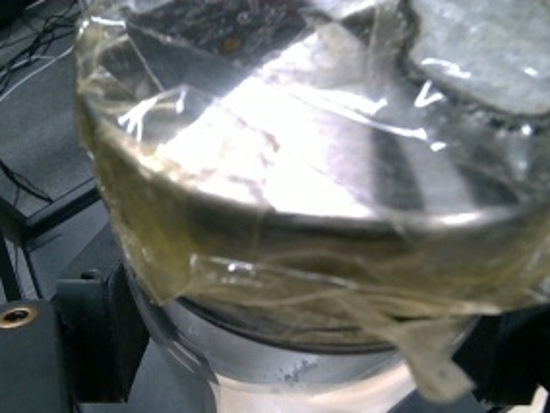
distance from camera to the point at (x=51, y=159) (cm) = 140.0
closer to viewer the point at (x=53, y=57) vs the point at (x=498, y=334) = point at (x=498, y=334)
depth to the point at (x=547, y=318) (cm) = 7.5
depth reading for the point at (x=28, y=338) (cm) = 6.2
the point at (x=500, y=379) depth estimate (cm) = 7.8
